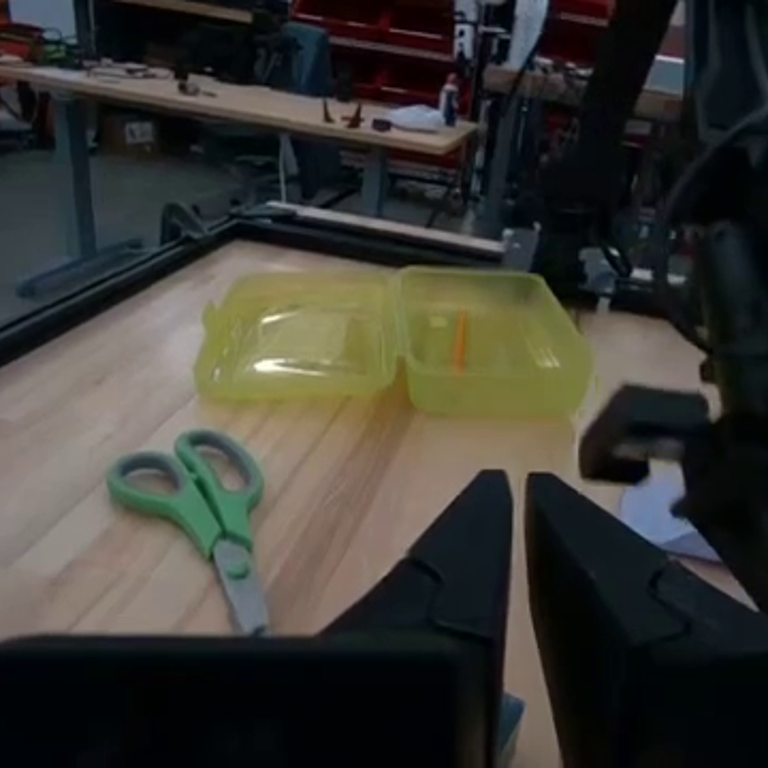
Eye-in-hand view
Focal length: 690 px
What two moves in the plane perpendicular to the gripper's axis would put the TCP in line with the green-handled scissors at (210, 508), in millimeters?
148 millimeters left; 131 millimeters down
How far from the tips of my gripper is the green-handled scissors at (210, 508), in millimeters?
304 millimeters
